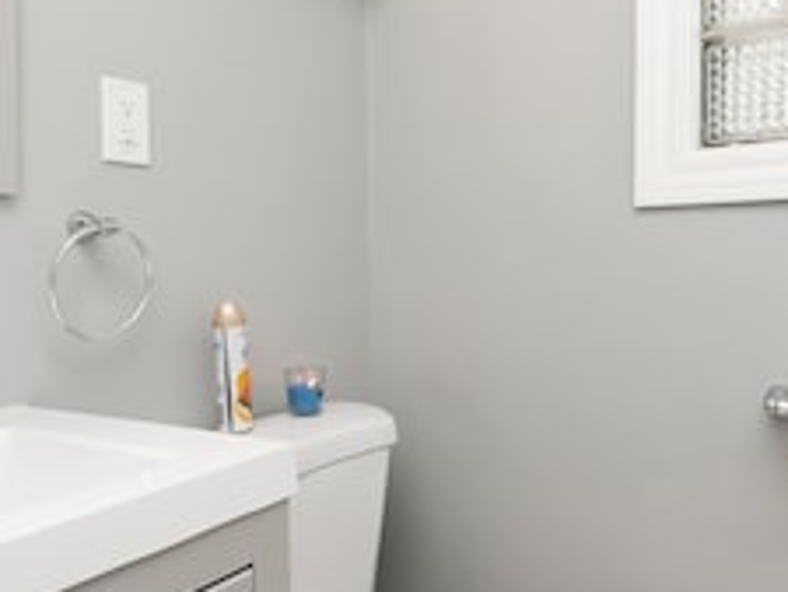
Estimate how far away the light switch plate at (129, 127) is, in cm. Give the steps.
Opposite edges: (125, 78), (125, 166)
Real size ≈ 13.3 cm
Size in the image = 166 − 78 = 88 px
Focal length ≈ 830 px
Distance = focal length × real size ÷ size in the image = 830 × 13.3 ÷ 88 = 125.4 cm
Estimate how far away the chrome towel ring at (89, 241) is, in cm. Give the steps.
Opposite edges: (97, 212), (97, 345)
Real size ≈ 19.2 cm
Size in the image = 345 − 212 = 133 px
Distance = focal length × real size ÷ size in the image = 830 × 19.2 ÷ 133 = 119.8 cm
